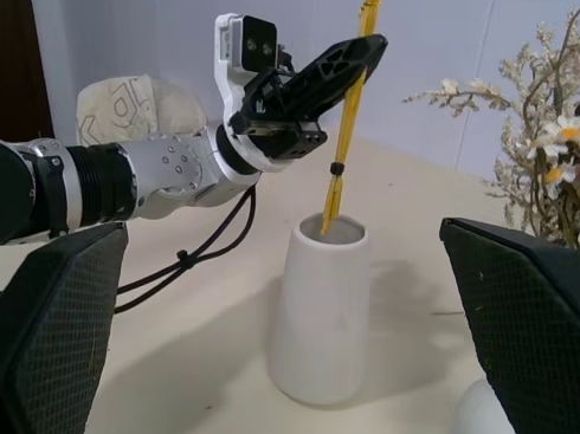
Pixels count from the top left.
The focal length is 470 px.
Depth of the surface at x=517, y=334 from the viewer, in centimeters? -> The depth is 7.8 cm.
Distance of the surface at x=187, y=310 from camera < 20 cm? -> no
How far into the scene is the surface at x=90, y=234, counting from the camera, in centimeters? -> The depth is 8.7 cm.
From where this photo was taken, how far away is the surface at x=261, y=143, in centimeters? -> 33.5 cm from the camera.
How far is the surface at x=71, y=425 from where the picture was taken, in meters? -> Approximately 0.069 m.
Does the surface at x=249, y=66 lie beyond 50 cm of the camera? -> no
